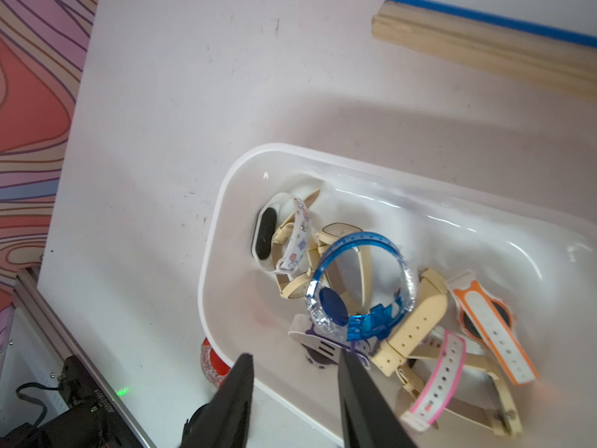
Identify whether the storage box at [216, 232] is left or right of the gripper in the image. left
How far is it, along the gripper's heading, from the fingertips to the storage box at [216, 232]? 11.8 centimetres
